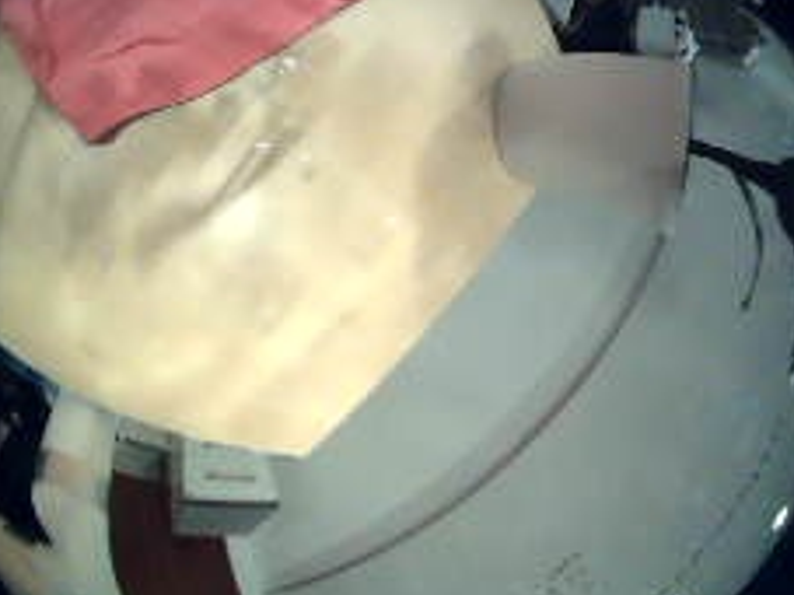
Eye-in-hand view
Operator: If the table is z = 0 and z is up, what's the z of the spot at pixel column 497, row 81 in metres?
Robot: It's 0.000 metres up.
